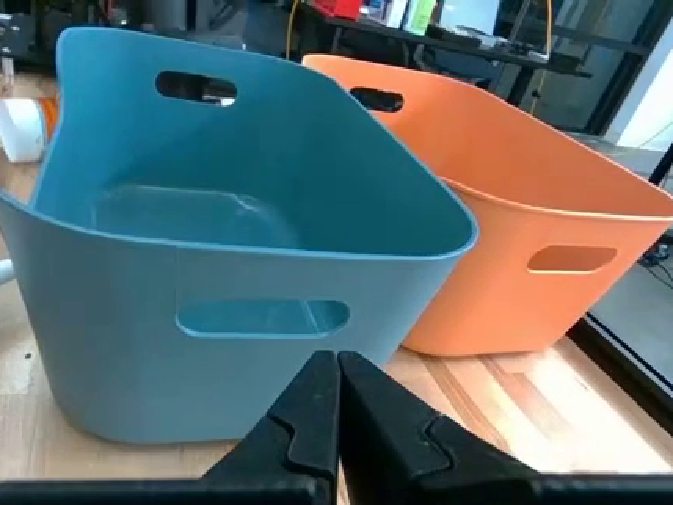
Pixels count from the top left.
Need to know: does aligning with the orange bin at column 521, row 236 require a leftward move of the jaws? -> No
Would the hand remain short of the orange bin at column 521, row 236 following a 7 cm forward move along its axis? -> Yes
